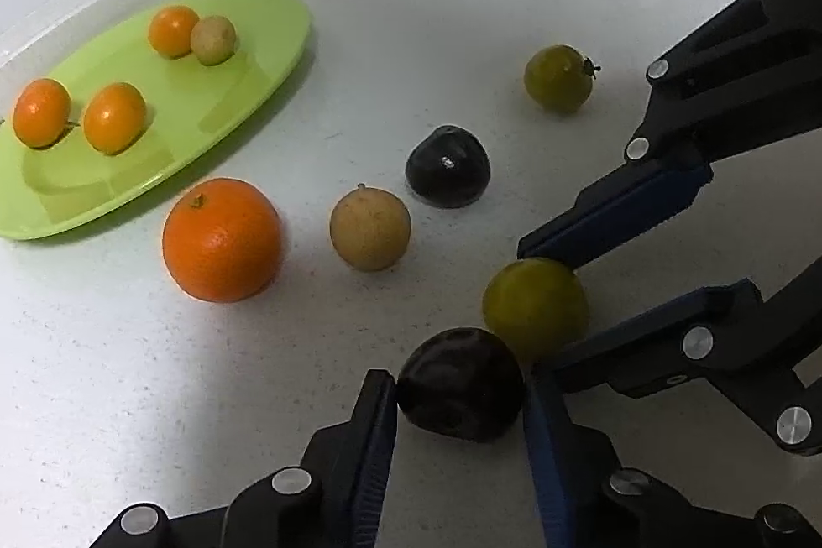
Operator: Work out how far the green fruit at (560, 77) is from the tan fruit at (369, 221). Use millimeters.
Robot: 98 millimeters
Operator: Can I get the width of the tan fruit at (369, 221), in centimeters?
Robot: 2.5 centimeters
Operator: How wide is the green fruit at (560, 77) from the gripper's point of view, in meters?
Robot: 0.028 meters
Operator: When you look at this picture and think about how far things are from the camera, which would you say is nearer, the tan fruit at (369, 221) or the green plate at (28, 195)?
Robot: The tan fruit
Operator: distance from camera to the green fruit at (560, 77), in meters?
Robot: 0.192 meters
